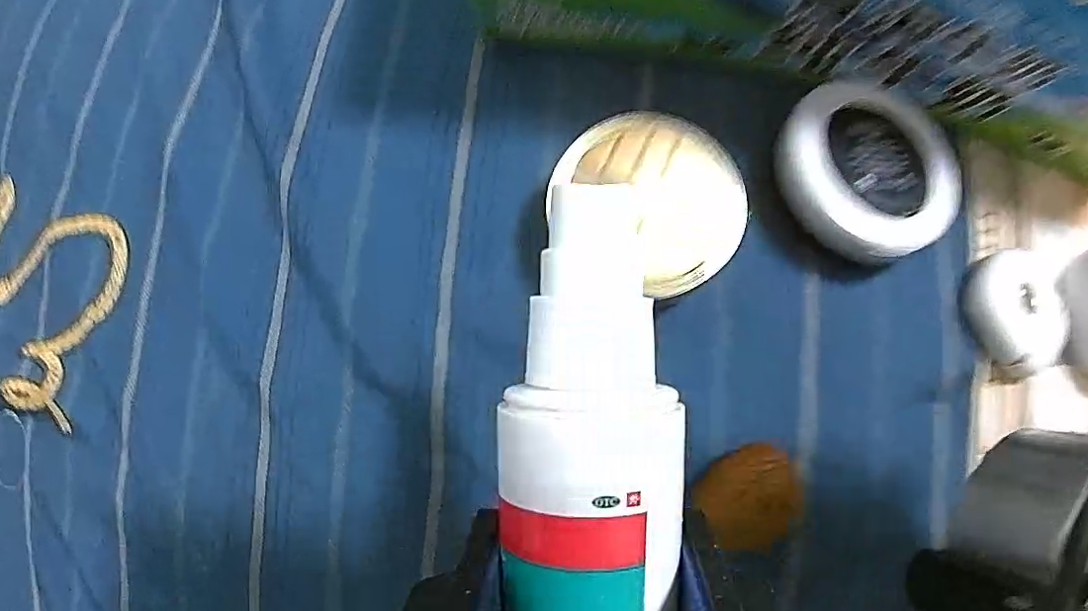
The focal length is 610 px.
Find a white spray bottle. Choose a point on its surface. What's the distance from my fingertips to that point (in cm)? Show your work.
Where the fingertips would meet: at (584, 524), depth ≈ 13.1 cm
White spray bottle: at (589, 433), depth ≈ 9.1 cm
Forward = object depth - fingertip depth = 9.1 - 13.1 = -4.0 cm
Right of the fingertips ≈ 0.1 cm
Down from the fingertips ≈ -2.5 cm
Distance = √(forward² + right² + down²) = √((-4.0)² + 0.1² + (-2.5)²) = 4.7 cm
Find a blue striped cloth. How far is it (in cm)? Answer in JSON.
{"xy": [194, 18], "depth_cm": 21.8}
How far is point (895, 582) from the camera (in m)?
0.228
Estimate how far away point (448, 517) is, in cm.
21.8
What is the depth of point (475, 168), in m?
0.226
